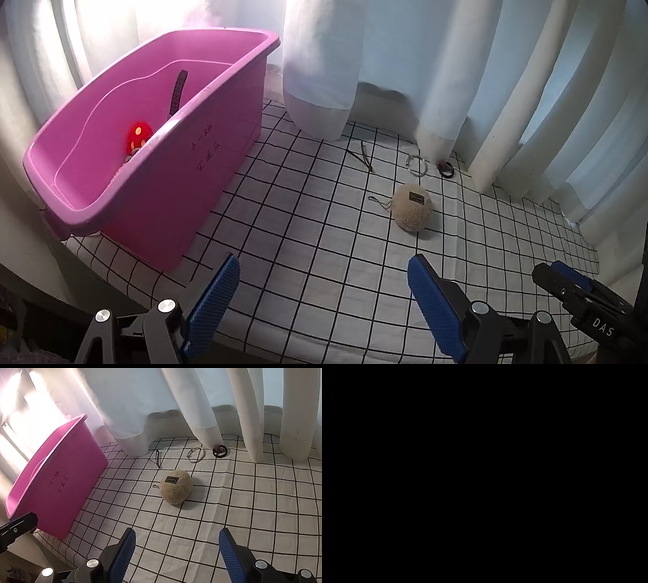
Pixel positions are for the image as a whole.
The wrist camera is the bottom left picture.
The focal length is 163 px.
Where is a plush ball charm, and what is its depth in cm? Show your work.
Position in the image: (176, 490)
Edge pixels: (170, 504), (181, 469)
Apparent span = sqrt((181 - 170)^2 + (504 - 469)^2) = 37 px
Actual span ≈ 7.5 cm
Depth = focal length * actual span / apparent span = 163 * 7.5 / 37 = 33.0 cm
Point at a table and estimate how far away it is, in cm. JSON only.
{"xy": [282, 514], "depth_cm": 25.4}
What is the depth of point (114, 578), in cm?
7.3
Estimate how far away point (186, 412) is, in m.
0.33
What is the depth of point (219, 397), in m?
0.34
